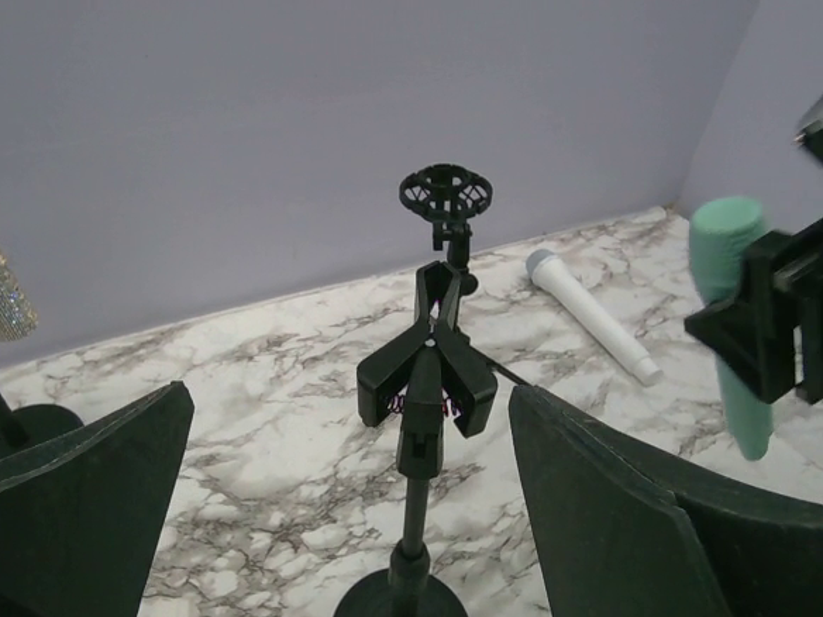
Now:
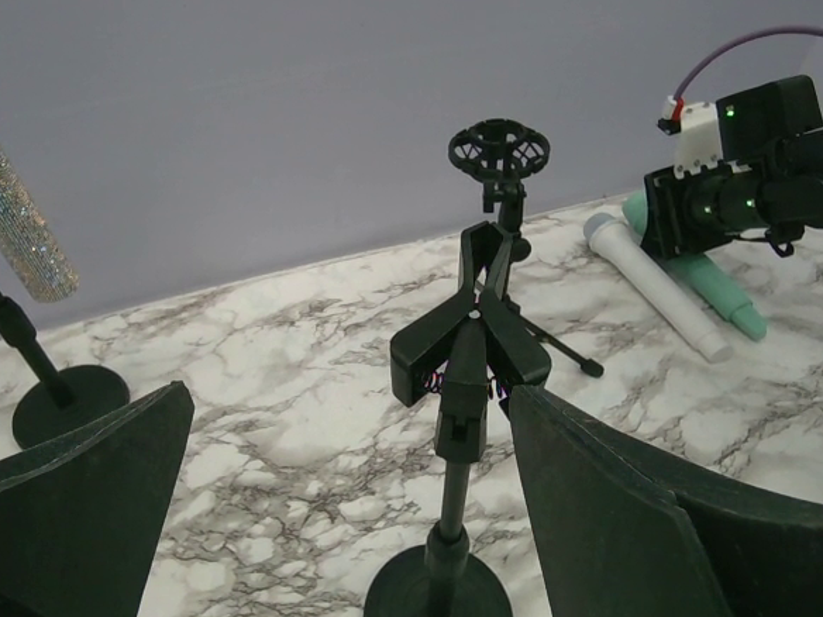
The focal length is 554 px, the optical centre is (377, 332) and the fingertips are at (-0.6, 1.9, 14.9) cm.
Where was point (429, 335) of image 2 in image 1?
[391, 361]
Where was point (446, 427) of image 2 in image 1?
[407, 445]
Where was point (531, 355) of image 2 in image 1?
[482, 379]
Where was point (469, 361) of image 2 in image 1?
[427, 383]
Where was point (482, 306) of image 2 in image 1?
[437, 335]
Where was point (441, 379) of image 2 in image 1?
[403, 400]
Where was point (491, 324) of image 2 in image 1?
[445, 352]
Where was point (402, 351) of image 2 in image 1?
[367, 376]
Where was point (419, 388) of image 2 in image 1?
[383, 409]
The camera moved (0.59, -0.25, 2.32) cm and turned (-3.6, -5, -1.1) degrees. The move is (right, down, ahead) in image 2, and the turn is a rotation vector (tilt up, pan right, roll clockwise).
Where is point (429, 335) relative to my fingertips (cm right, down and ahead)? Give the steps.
Match in image 1: (391, 361)
Lens distortion: small
Without the rotation = (391, 361) rotated by (3.6, 5, 1.1) degrees = (439, 327)
Disparity in x = 439 − 429 = 10 px
Pixels from centre = 439 − 377 = 62 px
Depth = (focal length × move right − pixels from centre × move ahead) / disparity = (554 × 0.59 − 62 × 2.32) / 10 = (326.86 − 143.84) / 10 = 183.02 / 10 = 18.3 cm
Right of the camera = (x − centre x) × depth / focal length = (429 − 377) × 18.3 / 554 = 1.7 cm
Down from the camera = (y − centre y) × depth / focal length = (335 − 332) × 18.3 / 554 = 0.1 cm
From the fingertips = (right, down, depth) − fingertips = (1.7, 0.1, 18.3) − (-0.6, 1.9, 14.9) = (2.3, -1.8, 3.4) cm
Would the fingertips close on that exact spot? no
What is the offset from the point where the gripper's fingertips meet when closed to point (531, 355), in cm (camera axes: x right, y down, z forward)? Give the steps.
Match in image 1: (482, 379)
Lens distortion: small
Without the rotation = (482, 379) rotated by (3.6, 5, 1.1) degrees = (532, 347)
Disparity in y = 347 − 355 = -8 px, too small to triangulate
Depth by eye ≈ 17.4 cm
Right of the camera = (x − centre x) × depth / focal length = (531 − 377) × 17.4 / 554 = 4.8 cm
Down from the camera = (y − centre y) × depth / focal length = (355 − 332) × 17.4 / 554 = 0.7 cm
From the fingertips = (right, down, depth) − fingertips = (4.8, 0.7, 17.4) − (-0.6, 1.9, 14.9) = (5.4, -1.2, 2.5) cm
Would the fingertips close on that exact spot? no
